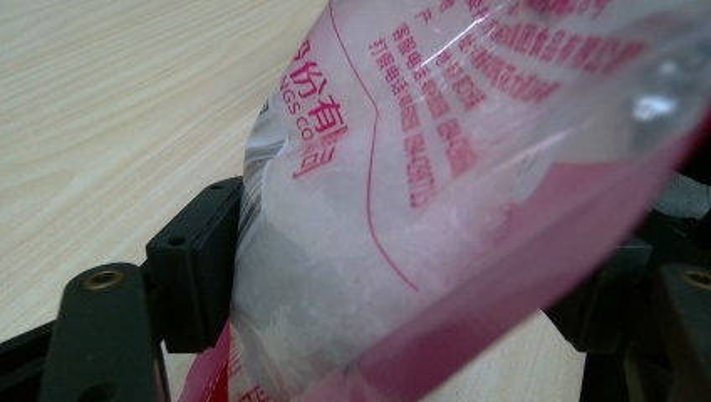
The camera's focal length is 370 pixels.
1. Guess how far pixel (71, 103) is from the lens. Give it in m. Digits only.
0.194
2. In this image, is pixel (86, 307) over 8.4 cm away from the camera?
No
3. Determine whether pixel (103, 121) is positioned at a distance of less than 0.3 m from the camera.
Yes
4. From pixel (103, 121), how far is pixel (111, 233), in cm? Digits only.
7.3
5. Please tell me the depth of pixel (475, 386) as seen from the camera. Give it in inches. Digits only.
5.7
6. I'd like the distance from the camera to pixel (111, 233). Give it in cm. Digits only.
15.4
